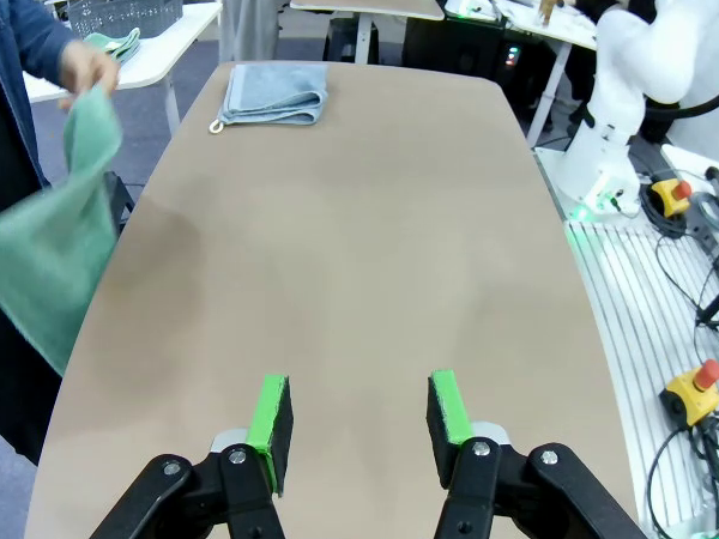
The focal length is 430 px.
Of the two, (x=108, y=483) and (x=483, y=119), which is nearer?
(x=108, y=483)

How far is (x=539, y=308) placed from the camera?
0.481 m

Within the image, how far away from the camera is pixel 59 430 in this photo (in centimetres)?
33.8

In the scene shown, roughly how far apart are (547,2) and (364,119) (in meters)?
1.423

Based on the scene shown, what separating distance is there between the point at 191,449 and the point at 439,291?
12.19 inches

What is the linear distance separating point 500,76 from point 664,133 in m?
1.644

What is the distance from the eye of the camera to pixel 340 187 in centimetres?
58.5

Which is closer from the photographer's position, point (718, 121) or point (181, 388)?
point (181, 388)

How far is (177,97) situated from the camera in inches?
94.64

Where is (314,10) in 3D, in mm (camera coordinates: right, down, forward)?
(-172, -1001, 1467)

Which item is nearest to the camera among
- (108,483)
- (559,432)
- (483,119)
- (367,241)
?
(108,483)

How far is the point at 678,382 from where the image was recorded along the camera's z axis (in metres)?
0.524

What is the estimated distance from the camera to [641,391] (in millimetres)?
571

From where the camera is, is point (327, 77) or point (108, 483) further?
point (327, 77)

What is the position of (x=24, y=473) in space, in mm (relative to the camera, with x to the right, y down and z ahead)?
(-1103, 663, 1004)

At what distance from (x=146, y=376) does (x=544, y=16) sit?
1.924m

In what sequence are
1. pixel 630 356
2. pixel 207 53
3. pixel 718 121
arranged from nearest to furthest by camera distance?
pixel 630 356 → pixel 718 121 → pixel 207 53

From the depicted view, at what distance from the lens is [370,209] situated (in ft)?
1.844

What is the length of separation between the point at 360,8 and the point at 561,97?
73.58 inches

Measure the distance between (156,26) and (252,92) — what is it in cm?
56.2

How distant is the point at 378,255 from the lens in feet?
1.683

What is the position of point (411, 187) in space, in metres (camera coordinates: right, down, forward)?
(0.072, -0.114, 0.597)

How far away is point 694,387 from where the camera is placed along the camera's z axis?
0.507 meters
